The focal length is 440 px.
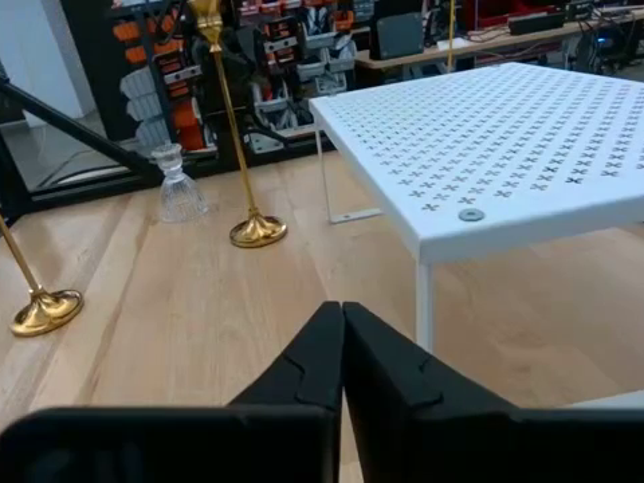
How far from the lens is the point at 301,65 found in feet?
7.238

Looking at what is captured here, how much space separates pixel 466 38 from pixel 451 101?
2.453 m

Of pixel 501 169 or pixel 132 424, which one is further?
pixel 501 169

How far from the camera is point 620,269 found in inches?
14.29

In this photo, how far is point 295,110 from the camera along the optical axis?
91.80 inches

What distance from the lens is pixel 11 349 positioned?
1.196 feet

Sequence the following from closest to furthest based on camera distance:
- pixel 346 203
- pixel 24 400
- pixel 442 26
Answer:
pixel 24 400
pixel 346 203
pixel 442 26

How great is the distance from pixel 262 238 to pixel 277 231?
0.066ft

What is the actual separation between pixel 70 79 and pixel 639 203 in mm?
4929

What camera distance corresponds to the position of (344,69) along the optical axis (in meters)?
2.218

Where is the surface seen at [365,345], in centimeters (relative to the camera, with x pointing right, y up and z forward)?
(0.8, -1.9, 7.9)

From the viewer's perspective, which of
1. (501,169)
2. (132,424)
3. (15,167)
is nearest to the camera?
(132,424)

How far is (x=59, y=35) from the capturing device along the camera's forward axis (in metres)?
3.862

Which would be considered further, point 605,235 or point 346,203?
point 346,203

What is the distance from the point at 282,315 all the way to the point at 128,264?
0.731 feet

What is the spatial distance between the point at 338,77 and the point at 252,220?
1.954 metres

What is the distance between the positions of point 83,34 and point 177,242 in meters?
3.720

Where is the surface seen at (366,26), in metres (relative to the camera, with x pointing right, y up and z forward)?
(0.237, 1.148, 2.315)

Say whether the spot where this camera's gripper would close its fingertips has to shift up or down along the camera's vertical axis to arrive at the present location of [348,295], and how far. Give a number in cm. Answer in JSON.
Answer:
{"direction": "down", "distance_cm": 2.8}

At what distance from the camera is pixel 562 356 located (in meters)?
0.289

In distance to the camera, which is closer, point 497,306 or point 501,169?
point 501,169

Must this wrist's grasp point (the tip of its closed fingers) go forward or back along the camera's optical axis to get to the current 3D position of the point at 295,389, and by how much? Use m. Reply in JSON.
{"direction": "back", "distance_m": 0.048}

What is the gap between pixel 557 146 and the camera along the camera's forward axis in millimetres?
232

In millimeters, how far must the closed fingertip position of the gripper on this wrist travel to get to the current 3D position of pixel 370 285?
278

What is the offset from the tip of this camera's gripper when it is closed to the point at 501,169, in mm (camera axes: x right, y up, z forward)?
(83, 54, 106)

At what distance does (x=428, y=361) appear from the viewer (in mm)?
73

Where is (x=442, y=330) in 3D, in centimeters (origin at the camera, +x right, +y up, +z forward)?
(8.8, -6.6, 32.3)
